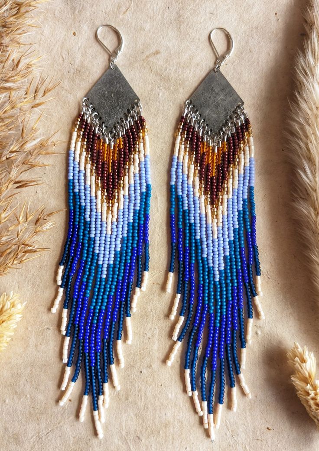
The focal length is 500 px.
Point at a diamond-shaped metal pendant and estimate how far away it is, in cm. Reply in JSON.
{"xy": [112, 97], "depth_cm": 20.2}
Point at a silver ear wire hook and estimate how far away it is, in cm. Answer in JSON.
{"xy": [117, 50], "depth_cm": 20.4}
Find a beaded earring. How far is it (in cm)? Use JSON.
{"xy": [105, 236], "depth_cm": 20.0}
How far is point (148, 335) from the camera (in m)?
0.200
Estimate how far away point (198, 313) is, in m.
0.198
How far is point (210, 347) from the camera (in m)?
0.198
